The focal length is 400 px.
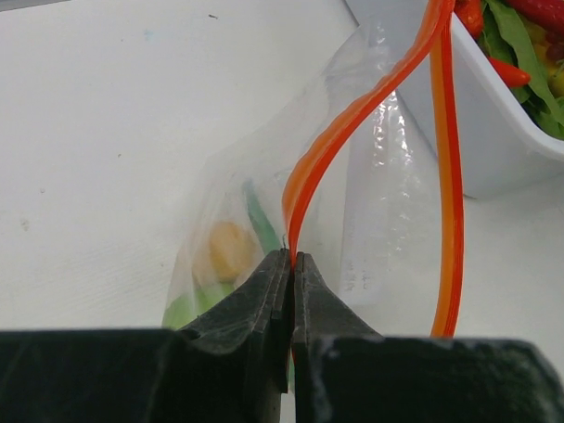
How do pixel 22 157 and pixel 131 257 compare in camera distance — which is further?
pixel 22 157

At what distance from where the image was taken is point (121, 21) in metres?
0.485

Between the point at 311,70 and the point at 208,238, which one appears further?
the point at 311,70

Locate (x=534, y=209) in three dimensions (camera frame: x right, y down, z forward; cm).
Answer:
(30.0, -0.3, 45.7)

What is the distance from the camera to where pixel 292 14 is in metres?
0.532

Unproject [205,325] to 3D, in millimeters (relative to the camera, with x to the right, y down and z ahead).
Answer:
(-15, 23, 82)

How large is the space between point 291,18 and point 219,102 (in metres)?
0.173

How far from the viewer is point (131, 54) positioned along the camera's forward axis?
468mm

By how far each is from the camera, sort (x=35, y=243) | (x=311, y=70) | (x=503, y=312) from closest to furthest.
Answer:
(x=35, y=243) → (x=503, y=312) → (x=311, y=70)

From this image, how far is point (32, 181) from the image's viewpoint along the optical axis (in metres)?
0.390

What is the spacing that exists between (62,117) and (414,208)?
38.0 centimetres

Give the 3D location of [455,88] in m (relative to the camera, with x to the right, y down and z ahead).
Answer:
(0.168, -0.119, 0.378)

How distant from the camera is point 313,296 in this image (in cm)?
10.0

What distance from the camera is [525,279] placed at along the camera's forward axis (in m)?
0.417

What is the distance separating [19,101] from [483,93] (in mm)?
450

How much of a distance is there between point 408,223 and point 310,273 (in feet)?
1.088

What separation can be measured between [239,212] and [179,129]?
0.379 feet

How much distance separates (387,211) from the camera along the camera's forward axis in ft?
1.406

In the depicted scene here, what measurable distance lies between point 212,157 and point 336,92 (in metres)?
0.172

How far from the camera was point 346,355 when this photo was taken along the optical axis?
0.032 m

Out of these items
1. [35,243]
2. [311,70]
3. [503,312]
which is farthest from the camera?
[311,70]

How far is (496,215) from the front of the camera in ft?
1.462
